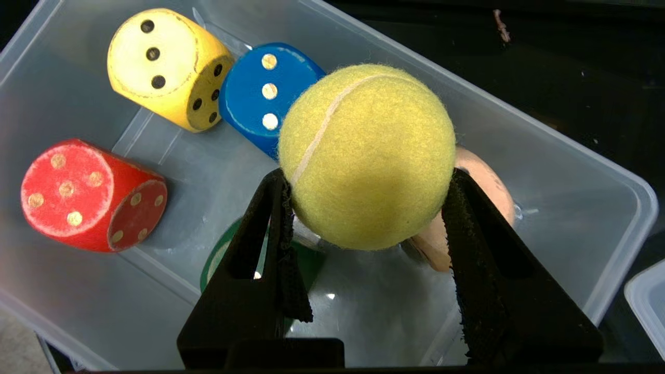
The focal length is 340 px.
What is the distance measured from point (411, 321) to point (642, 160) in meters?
0.173

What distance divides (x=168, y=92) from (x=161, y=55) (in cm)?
2.0

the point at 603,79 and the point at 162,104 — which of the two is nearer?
the point at 162,104

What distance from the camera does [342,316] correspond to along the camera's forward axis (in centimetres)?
20.1

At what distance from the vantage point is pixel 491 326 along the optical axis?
0.072 meters

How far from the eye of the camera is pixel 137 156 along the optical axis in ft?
0.718

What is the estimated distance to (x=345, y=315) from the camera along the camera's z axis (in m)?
0.201

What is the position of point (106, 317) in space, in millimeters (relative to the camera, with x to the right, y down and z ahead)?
(-108, 64, 158)

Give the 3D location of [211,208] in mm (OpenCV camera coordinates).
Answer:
(-77, 16, 213)

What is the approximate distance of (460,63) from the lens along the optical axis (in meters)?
0.219

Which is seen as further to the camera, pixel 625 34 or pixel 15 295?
pixel 625 34

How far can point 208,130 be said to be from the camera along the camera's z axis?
21.8 centimetres

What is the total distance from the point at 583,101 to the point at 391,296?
17.2 cm

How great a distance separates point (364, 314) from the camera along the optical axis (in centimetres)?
20.1

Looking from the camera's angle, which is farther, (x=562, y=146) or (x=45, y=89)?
(x=45, y=89)

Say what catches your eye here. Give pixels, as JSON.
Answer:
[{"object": "open clear box", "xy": [613, 244]}]

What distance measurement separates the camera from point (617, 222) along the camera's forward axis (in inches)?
5.37

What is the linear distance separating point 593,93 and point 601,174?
103 millimetres
